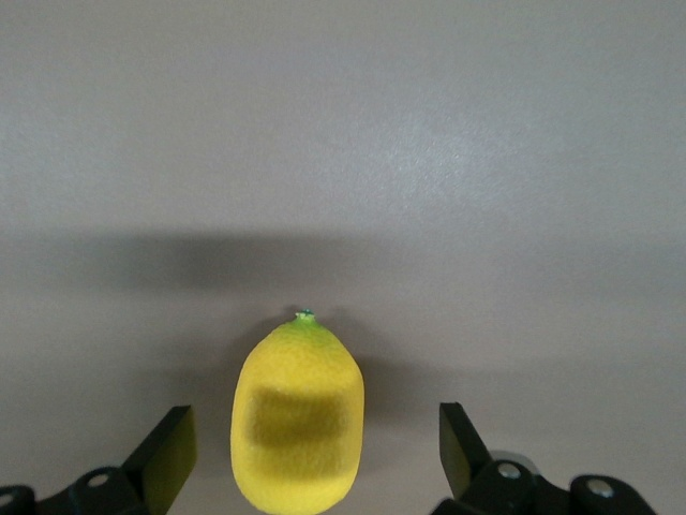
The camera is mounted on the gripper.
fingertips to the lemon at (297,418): 1 cm
